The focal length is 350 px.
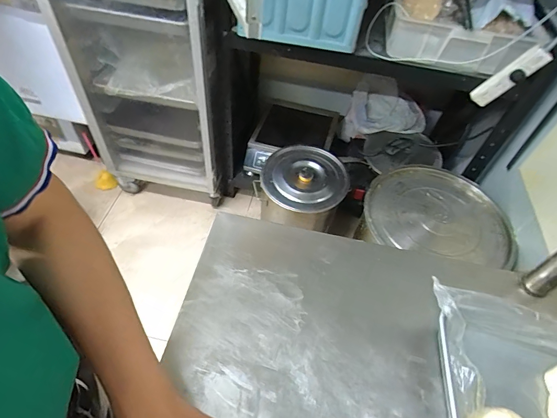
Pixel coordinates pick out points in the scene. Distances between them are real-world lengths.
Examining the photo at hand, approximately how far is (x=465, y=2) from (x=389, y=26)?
24.0cm

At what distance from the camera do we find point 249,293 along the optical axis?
1.669ft

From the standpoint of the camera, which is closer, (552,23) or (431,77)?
(552,23)

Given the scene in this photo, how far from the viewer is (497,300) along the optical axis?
1.529 feet

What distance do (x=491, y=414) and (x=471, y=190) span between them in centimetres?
98.1

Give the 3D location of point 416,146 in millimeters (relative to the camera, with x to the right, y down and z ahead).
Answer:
(554, -250, 1406)

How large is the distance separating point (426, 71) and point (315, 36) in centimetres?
34.8

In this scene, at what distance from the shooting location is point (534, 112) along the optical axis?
1.019 metres

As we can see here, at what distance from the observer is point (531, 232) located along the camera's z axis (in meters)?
1.072

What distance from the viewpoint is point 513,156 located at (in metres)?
1.165

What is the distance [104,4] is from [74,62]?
0.879 ft

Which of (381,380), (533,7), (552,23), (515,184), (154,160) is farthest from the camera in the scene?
(154,160)

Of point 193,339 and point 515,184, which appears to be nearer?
point 193,339

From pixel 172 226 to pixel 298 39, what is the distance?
98.2 centimetres

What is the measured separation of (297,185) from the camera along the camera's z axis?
1270 mm

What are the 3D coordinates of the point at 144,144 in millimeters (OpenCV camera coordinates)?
(-553, -267, 1455)

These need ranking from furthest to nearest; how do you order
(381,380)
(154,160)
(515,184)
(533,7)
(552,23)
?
(154,160) → (515,184) → (533,7) → (552,23) → (381,380)

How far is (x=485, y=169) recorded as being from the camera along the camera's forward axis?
1.262 metres

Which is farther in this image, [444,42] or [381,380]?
[444,42]

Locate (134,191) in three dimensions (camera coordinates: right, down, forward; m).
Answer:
(-0.698, -0.085, 1.708)

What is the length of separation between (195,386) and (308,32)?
96.4 centimetres

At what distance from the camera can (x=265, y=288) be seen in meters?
0.514

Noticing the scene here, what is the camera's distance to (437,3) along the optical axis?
958 mm
